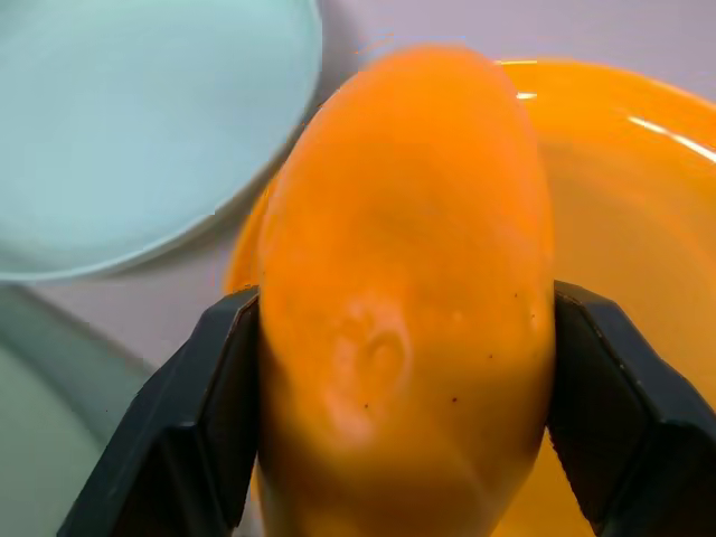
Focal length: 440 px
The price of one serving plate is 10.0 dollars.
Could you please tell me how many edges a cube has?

Twelve edges.

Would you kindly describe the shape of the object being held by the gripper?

It has a rounded, elongated oval shape.

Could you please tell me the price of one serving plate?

One serving plate costs 10.0 dollars.

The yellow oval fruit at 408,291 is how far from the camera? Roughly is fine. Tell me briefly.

The depth is 67 millimeters.

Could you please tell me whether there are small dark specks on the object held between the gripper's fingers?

Yes, a few dark specks.

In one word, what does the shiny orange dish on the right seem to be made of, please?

Plastic

